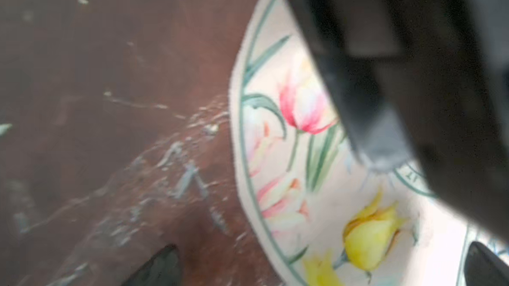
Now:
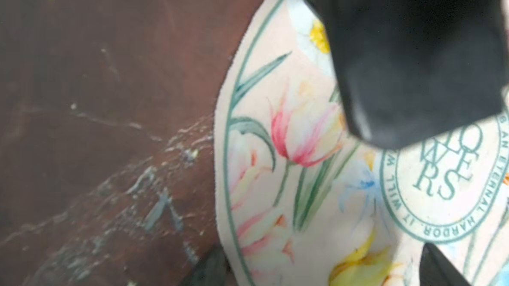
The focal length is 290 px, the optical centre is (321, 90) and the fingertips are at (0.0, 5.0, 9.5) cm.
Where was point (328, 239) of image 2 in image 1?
[339, 198]
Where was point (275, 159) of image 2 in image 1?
[285, 129]
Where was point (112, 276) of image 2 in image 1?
[149, 241]
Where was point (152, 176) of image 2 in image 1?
[179, 150]
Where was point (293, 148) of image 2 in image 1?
[301, 118]
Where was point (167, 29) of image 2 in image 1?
[183, 22]
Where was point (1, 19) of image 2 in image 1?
[44, 23]
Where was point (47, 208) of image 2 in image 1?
[90, 184]
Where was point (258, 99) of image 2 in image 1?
[266, 77]
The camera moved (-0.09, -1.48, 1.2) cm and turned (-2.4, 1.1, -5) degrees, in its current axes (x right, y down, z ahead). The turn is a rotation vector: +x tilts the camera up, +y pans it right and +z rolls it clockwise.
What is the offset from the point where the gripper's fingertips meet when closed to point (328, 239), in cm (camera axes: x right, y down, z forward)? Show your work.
In image 1: (339, 198)
Lens distortion: small
Without the rotation = (339, 198) rotated by (2.4, -1.1, 5) degrees = (324, 185)
Shift in y = 185 - 239 = -54 px
Pixels from centre = 185 - 90 = 95 px
Depth = (focal length * move down - pixels from centre * move ahead) / shift = (290 * (-1.48) - 95 * 1.2) / (-54) = (-429.2 - 114) / (-54) = -543.2 / (-54) = 10.1 cm
Right of the camera ~ 0.2 cm
Down from the camera ~ 4.8 cm
Offset = (right, down, depth) - fingertips = (0.2, 4.8, 10.1) - (0.0, 5.0, 9.5) = (0.2, -0.2, 0.6) cm
Would closing now pinch that exact spot? maybe
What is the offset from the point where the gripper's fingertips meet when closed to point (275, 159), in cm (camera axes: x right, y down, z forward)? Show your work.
In image 1: (285, 129)
Lens distortion: small
Without the rotation = (285, 129) rotated by (2.4, -1.1, 5) degrees = (277, 113)
Shift in y = 113 - 159 = -46 px
Pixels from centre = 113 - 90 = 23 px
Depth = (focal length * move down - pixels from centre * move ahead) / shift = (290 * (-1.48) - 23 * 1.2) / (-46) = (-429.2 - 27.6) / (-46) = -456.8 / (-46) = 9.9 cm
Right of the camera ~ -1.6 cm
Down from the camera ~ 2.2 cm
Offset = (right, down, depth) - fingertips = (-1.6, 2.2, 9.9) - (0.0, 5.0, 9.5) = (-1.6, -2.8, 0.4) cm
Would closing now pinch that exact spot? no
